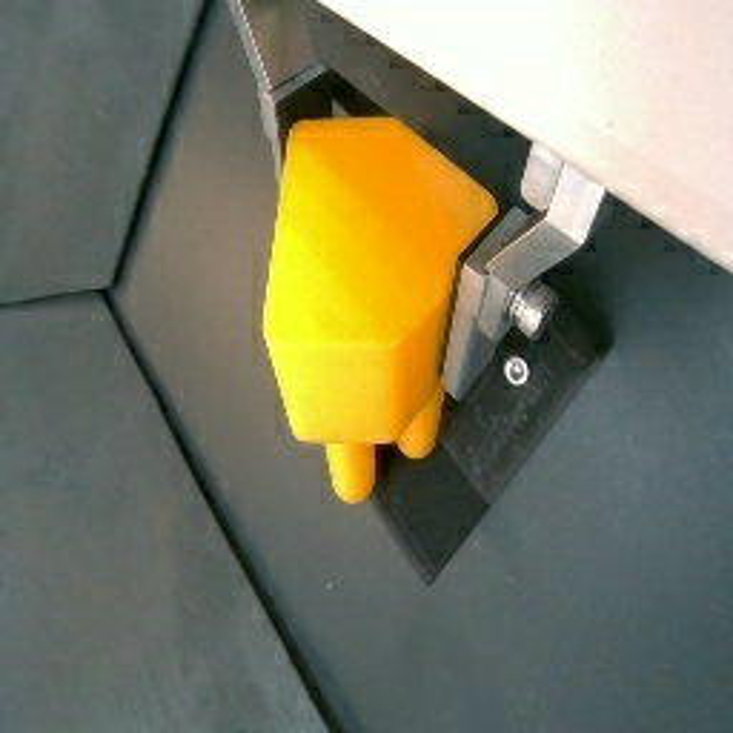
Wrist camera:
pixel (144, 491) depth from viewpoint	31 centimetres.
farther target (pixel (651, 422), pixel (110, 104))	Pixel (110, 104).
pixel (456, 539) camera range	20 centimetres.
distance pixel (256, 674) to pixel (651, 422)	24 centimetres.
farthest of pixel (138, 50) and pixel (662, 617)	Pixel (138, 50).
